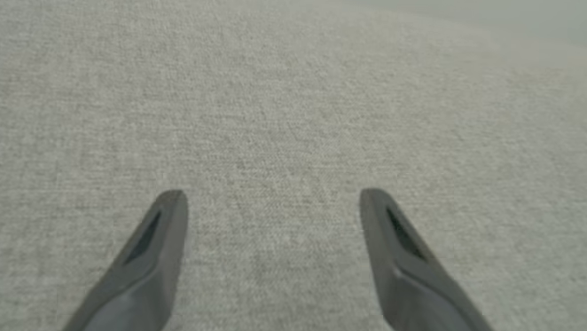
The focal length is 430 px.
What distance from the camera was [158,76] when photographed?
0.17 metres

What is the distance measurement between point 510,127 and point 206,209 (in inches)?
6.40

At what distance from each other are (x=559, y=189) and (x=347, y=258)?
11.6 centimetres

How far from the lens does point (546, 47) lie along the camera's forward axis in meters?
0.35

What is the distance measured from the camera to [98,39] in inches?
7.05

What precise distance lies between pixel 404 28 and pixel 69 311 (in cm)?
25.6

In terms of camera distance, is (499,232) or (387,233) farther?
(499,232)

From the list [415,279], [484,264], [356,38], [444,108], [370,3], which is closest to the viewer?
[415,279]

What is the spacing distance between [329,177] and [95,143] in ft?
0.25

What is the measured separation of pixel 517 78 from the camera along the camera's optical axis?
0.27m

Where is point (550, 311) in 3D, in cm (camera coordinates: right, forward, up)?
(8.0, 13.4, -4.5)

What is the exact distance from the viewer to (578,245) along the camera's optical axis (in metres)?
0.16

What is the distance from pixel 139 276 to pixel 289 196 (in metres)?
0.07

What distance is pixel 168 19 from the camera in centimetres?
20.9

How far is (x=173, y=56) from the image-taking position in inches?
7.18

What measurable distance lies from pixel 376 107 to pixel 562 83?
17.5 cm

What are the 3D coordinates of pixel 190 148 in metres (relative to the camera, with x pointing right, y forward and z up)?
(-0.034, 0.143, 0.006)

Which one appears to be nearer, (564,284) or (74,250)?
(74,250)

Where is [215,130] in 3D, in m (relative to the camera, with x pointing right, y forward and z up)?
(-0.028, 0.153, 0.013)

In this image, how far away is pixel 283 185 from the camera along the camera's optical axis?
0.14 m

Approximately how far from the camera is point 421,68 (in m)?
0.24

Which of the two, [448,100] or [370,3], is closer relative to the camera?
[448,100]

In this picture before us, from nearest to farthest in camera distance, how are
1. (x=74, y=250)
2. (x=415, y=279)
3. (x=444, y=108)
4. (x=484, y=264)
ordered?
(x=415, y=279) < (x=74, y=250) < (x=484, y=264) < (x=444, y=108)
